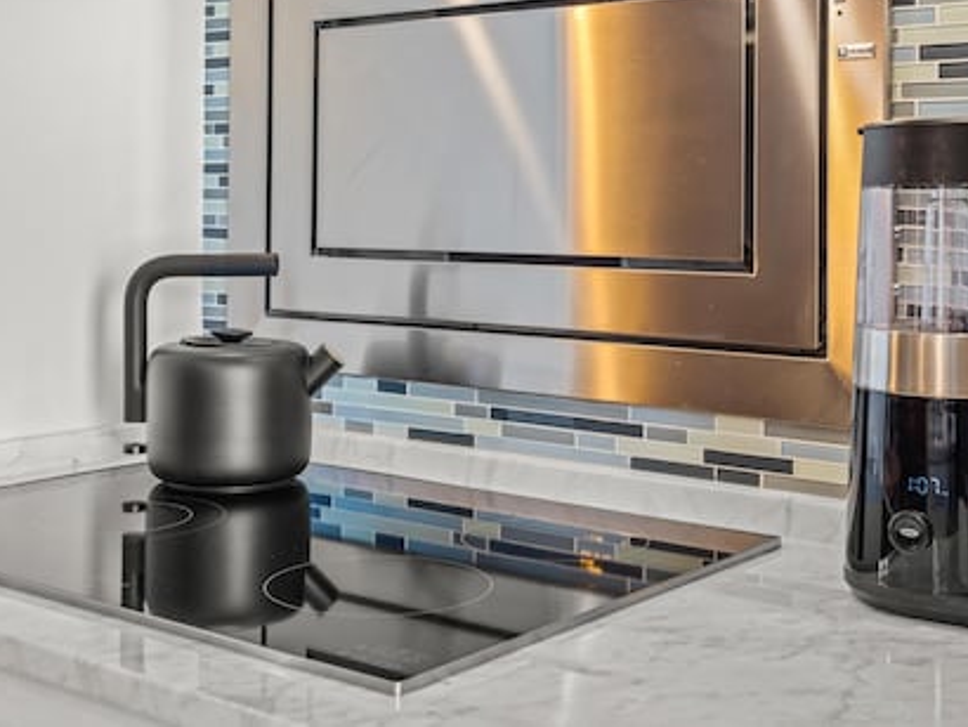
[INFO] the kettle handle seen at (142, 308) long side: 0.2 m
